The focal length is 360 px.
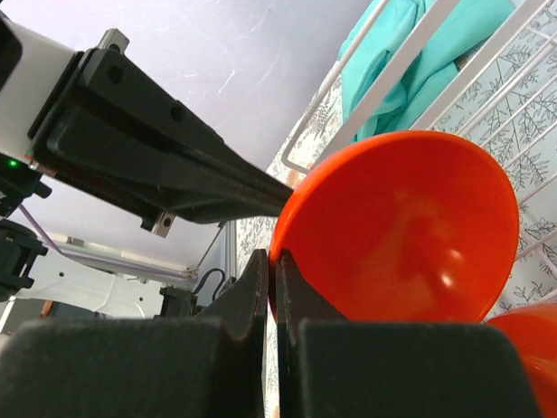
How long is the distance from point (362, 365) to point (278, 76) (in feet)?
2.24

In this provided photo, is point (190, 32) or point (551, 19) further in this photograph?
point (190, 32)

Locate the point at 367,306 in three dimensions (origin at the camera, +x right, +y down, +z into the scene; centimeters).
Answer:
(4.6, 5.0, 18.4)

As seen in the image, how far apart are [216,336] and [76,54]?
0.600 feet

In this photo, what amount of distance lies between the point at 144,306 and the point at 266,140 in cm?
40.0

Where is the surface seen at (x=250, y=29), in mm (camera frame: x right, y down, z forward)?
(-49, -307, 604)

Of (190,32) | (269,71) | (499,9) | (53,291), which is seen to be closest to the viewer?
(499,9)

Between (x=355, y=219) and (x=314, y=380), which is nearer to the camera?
(x=314, y=380)

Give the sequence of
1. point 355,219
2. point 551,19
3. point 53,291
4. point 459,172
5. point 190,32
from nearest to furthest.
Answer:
point 459,172
point 355,219
point 551,19
point 53,291
point 190,32

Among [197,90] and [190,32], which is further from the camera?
[197,90]

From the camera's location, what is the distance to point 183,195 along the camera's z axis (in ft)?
0.68

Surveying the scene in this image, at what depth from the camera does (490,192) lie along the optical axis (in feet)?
0.51

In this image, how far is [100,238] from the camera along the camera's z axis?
35.07 inches

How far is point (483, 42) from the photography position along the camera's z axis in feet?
1.05

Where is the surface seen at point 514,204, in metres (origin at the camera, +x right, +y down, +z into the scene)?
(0.103, -0.002, 0.153)

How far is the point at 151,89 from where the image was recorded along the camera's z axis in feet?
0.56

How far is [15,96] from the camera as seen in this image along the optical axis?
0.512ft

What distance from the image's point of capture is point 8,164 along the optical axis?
9.73 inches

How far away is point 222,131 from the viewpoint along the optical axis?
72.7 cm

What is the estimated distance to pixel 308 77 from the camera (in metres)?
0.67

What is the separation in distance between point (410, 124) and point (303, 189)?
26.9 centimetres

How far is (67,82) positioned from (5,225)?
38.5cm

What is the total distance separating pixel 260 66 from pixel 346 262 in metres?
0.55
